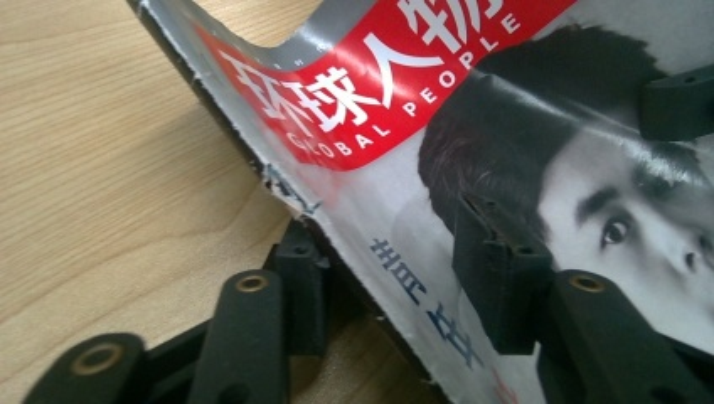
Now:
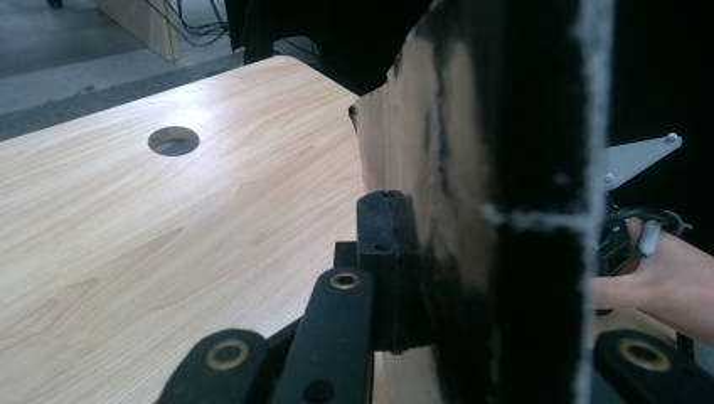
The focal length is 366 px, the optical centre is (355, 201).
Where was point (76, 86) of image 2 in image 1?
out of view
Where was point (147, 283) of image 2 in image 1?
out of view
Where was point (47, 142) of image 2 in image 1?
out of view
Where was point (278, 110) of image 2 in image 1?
out of view
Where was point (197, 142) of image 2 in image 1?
out of view
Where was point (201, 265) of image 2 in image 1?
out of view
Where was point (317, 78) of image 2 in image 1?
out of view
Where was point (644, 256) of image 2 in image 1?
out of view
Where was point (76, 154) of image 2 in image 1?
out of view
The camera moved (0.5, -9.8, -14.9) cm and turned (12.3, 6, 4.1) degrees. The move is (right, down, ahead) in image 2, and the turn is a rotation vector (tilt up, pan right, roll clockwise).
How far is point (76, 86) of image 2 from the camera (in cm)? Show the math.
In image 1: out of view, so can't triangulate
Depth ≈ 127.2 cm
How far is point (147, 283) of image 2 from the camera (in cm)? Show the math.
In image 1: out of view, so can't triangulate
Depth ≈ 27.6 cm
